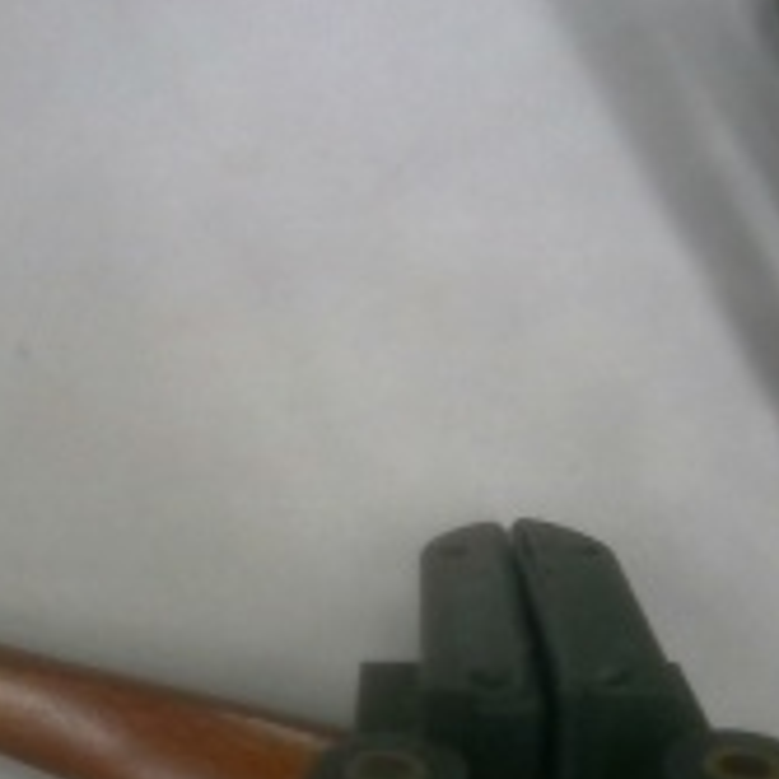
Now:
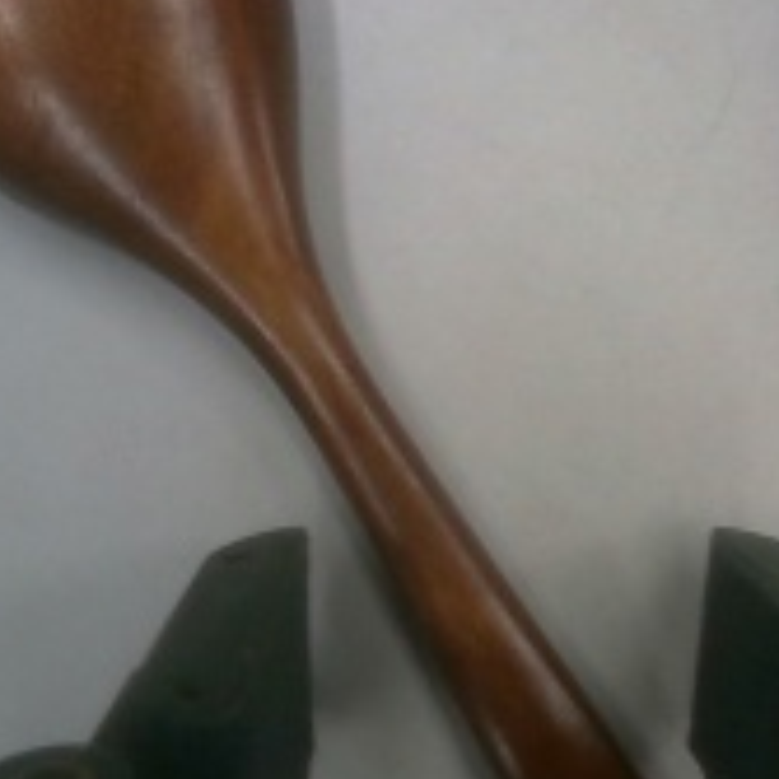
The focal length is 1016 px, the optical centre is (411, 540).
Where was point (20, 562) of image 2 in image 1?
out of view
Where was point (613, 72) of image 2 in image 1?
out of view
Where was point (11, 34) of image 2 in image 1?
out of view
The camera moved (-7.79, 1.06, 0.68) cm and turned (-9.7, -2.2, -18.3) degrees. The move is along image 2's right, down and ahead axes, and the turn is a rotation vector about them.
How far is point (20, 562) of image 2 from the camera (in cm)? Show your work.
Match in image 1: out of view, so can't triangulate
Estimated depth ≈ 11.3 cm
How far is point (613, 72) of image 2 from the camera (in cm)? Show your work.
Match in image 1: out of view, so can't triangulate
Estimated depth ≈ 10.7 cm
